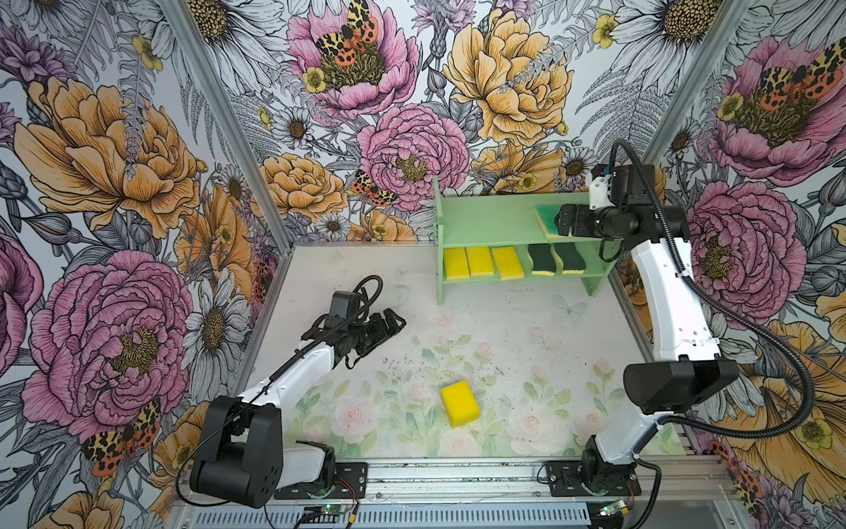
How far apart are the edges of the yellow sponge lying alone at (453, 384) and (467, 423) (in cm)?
10.2
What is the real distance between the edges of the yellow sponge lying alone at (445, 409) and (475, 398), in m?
0.079
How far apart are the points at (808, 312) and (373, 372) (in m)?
0.918
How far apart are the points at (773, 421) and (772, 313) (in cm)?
21.3
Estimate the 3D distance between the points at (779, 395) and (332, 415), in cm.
96.0
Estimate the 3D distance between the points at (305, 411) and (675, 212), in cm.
89.3
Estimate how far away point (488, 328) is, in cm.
101.8
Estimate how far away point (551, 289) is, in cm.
111.8
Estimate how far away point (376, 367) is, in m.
0.934
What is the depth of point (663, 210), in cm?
48.2
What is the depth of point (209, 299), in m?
0.854
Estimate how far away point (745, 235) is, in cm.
72.8
